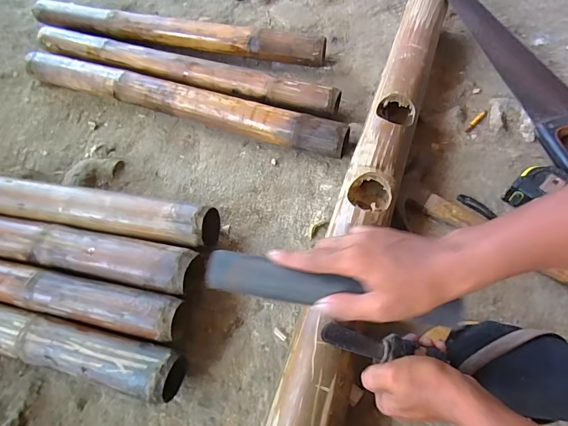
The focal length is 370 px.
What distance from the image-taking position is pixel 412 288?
30.6 cm

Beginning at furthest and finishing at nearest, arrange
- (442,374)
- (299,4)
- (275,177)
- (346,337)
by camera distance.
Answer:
(299,4) > (275,177) > (346,337) > (442,374)

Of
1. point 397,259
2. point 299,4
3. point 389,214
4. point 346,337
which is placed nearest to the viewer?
point 397,259

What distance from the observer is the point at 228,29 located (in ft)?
2.417

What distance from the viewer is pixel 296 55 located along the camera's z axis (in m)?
0.717

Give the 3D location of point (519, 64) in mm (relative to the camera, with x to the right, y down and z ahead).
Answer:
(407, -256, 642)

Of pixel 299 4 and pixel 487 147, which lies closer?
pixel 487 147

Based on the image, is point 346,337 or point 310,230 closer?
point 346,337

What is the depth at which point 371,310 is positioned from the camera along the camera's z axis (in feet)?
1.033

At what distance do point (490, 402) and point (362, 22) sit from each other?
752mm

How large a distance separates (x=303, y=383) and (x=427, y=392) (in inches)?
4.70

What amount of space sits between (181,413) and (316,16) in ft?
2.605

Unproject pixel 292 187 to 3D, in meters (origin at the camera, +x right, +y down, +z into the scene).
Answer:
(0.014, -0.041, 0.605)

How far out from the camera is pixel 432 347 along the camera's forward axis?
41.7 centimetres

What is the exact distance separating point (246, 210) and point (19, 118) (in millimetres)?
517

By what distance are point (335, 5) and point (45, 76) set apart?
2.071ft

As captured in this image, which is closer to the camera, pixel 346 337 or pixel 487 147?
pixel 346 337

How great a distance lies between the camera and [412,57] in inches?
23.84

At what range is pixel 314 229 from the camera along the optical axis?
21.79 inches

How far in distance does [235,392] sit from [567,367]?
14.42 inches

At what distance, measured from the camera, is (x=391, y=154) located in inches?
20.32

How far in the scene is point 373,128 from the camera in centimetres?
54.8

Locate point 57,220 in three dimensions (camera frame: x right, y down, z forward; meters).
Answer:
(-0.325, 0.010, 0.535)
